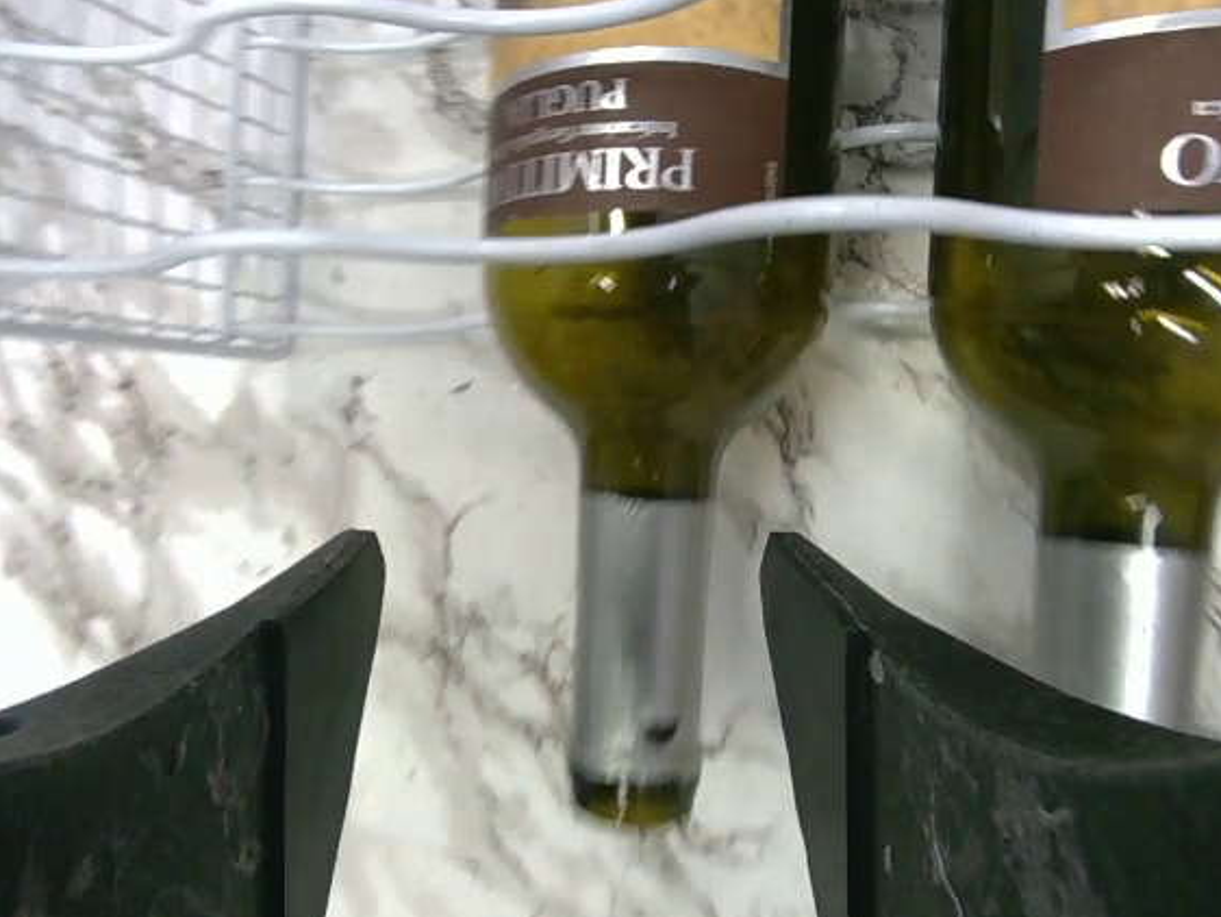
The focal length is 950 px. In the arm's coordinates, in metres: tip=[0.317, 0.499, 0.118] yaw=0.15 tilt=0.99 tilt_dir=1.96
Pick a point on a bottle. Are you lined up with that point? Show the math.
Bottle: at (663, 114)
Going straight down, the gripper lands at: (658, 543)
Gap right in the image ≈ 0.011 m
Gap up in the image ≈ 0.076 m
Image right, in the arm's axes = (cos(yaw), sin(yaw)) = (cos(0.15), sin(0.15)) = (0.989, 0.149)
Image up, in the arm's axes = (-sin(yaw), cos(yaw)) = (-0.149, 0.989)
Move = gap right × image right + gap up × image up = 0.011 × (0.989, 0.149) + 0.076 × (-0.149, 0.989) = (0.000, 0.077) m
New position = tip + move = (0.317, 0.499) + (0.000, 0.077) = (0.317, 0.576) m
Length of the move = √(0.000² + 0.077²) = 0.077 m
Lined up (within 0.02 m)? 0.077 ≥ 0.02, so no
